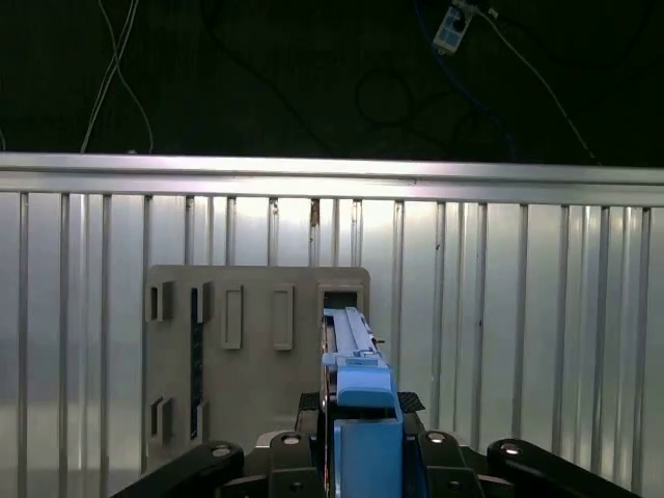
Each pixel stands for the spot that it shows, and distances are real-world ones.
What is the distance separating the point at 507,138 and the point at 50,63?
1.374 meters

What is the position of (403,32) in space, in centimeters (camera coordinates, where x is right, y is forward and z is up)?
(21.4, 118.7, 64.1)

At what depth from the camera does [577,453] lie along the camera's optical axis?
1.287ft

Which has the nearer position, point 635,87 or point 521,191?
point 521,191

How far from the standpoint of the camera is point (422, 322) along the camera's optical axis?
0.393 m

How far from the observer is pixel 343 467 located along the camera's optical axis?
121mm

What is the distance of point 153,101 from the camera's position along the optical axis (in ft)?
3.966

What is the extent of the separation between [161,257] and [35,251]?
121 millimetres

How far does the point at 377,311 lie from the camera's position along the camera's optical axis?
39.2 centimetres

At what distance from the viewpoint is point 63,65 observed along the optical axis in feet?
3.982

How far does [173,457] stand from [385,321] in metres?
0.237

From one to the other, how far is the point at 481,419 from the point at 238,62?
115.5cm

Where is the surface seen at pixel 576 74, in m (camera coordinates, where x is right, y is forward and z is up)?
(0.723, 1.192, 0.525)

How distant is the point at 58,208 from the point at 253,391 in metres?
0.255

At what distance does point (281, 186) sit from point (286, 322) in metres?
0.127

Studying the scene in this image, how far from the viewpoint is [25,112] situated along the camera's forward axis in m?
1.216

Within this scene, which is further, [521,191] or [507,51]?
[507,51]

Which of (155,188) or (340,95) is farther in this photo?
(340,95)

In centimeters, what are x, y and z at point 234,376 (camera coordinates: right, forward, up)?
(-8.8, 38.4, -11.4)

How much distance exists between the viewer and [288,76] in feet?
3.924

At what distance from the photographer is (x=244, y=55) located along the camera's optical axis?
1.197 meters
